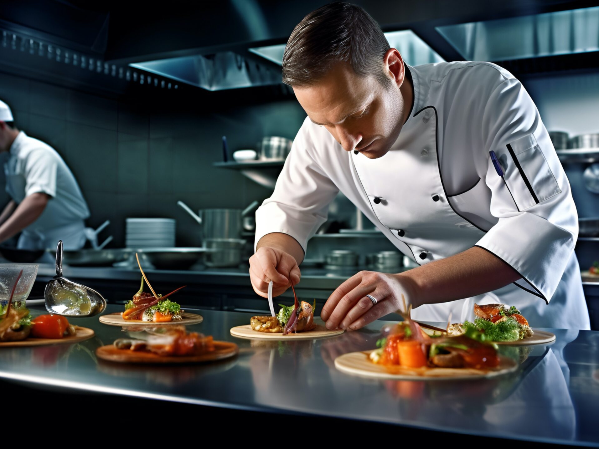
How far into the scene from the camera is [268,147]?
4.12 m

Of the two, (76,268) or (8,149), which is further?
(8,149)

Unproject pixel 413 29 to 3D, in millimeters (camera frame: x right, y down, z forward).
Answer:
(513, -876, 2697)

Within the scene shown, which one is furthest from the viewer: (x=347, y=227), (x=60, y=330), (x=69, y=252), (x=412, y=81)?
(x=347, y=227)

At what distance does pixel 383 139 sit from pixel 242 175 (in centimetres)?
325

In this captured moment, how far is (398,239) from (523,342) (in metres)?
0.81

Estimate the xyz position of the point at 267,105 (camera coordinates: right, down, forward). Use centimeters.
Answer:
(-24, -90, 455)

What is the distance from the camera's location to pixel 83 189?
16.9 ft

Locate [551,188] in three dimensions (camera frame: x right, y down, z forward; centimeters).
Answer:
(60, -9, 141)

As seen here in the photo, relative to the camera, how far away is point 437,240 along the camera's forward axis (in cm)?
185

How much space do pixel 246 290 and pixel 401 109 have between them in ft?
5.82

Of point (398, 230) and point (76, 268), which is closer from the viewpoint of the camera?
point (398, 230)

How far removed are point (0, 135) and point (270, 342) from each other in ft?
12.5

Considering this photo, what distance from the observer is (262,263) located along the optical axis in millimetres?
1549

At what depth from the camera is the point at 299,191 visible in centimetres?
196

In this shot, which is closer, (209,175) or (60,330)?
(60,330)

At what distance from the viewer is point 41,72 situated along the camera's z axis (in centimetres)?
487

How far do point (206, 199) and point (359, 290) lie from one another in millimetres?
3726

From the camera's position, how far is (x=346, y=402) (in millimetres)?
731

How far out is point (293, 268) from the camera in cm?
161

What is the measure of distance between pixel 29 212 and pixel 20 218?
0.26 ft

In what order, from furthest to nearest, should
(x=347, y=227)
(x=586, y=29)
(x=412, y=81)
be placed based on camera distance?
(x=347, y=227) → (x=586, y=29) → (x=412, y=81)

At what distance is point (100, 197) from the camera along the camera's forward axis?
17.2 ft
